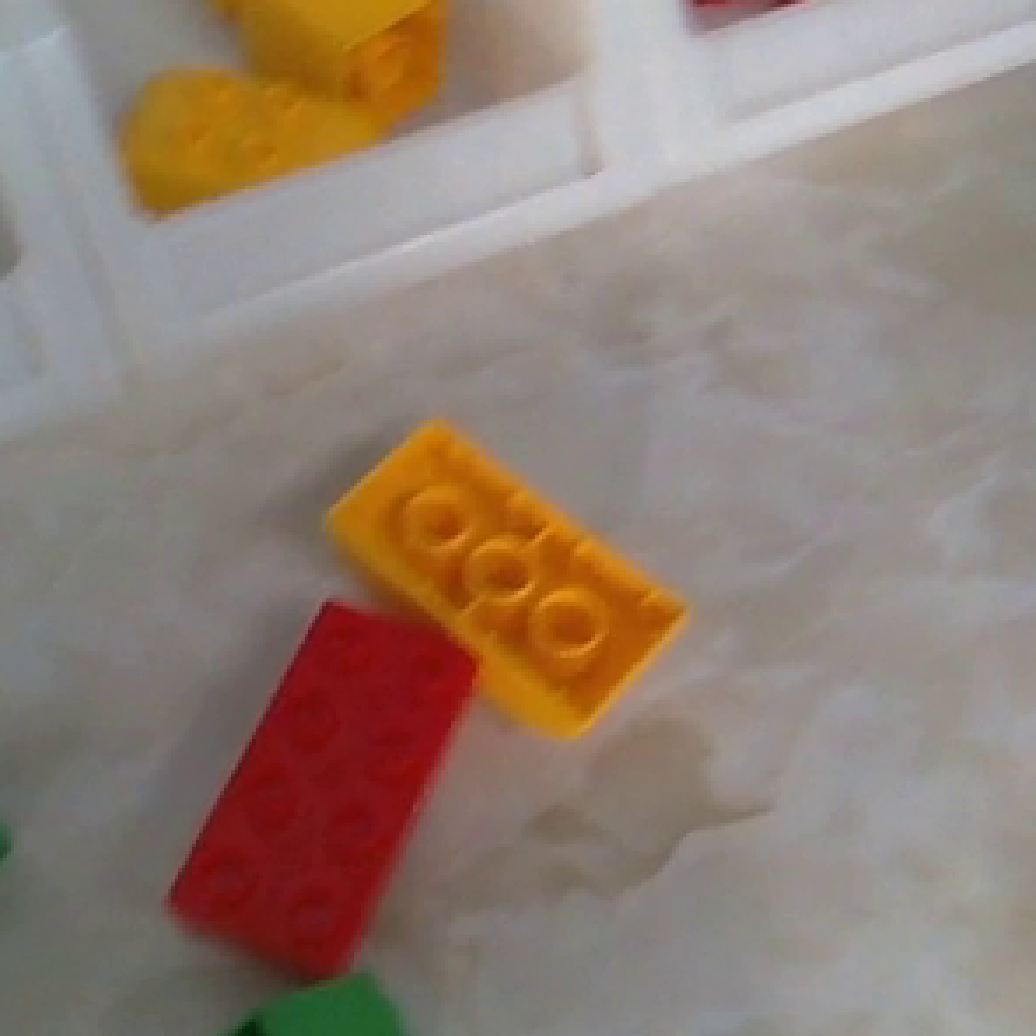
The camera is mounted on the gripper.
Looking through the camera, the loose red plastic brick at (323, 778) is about 0.240 metres away.
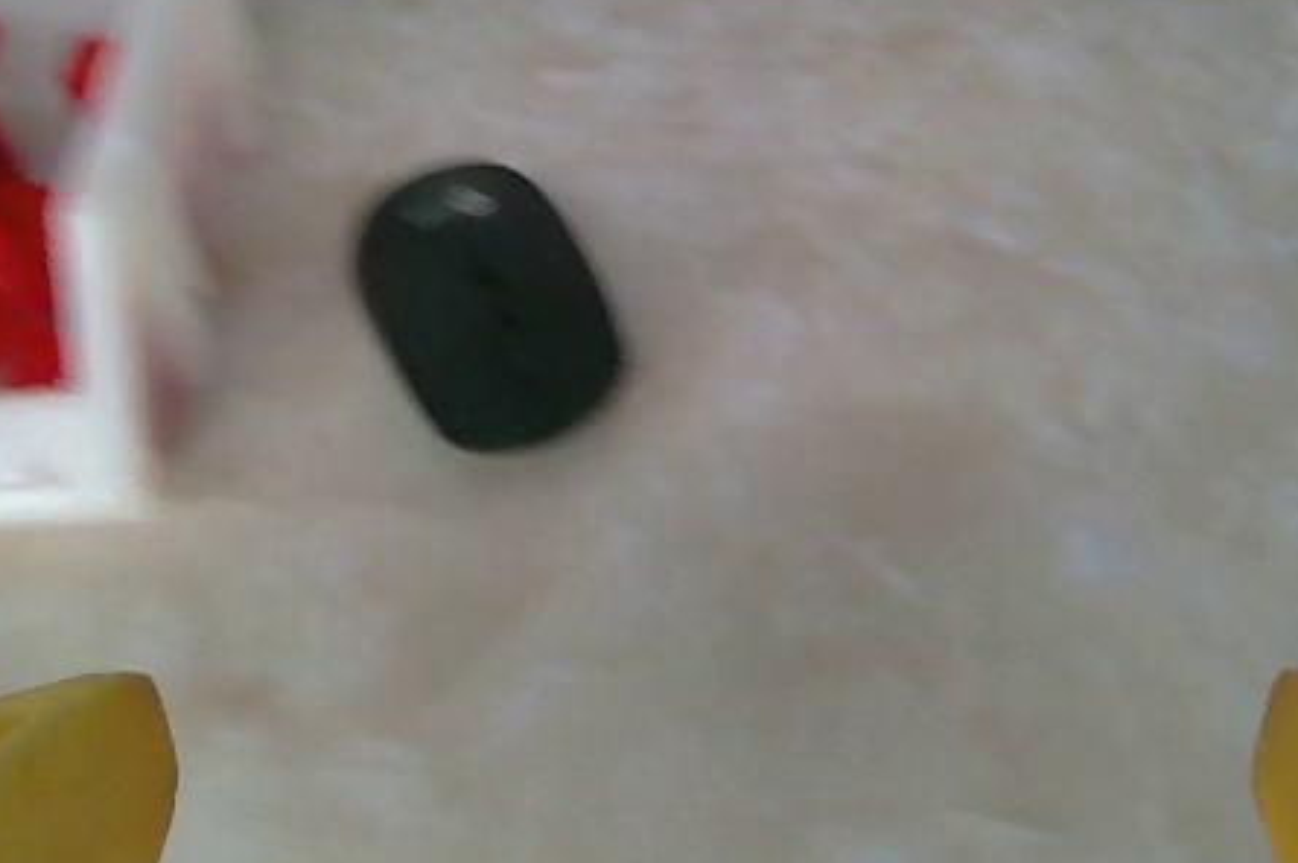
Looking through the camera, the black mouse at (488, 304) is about 0.290 metres away.
